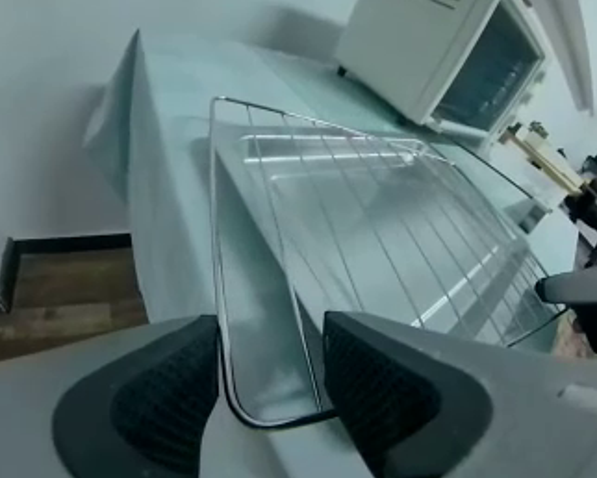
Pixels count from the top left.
closest between the point at <97, 50> and the point at <280, 15>	point at <97, 50>
Euclidean distance the point at <329, 334> to the point at <73, 267> (centimeters)	106.7
the point at <490, 154> camera range (centimeters)	58.1
the point at <45, 223> distance from lens (centimeters)	65.0
far object the point at <329, 334> vs the point at <73, 267>	point at <73, 267>
the point at <177, 47> camera range (centimeters)	31.5
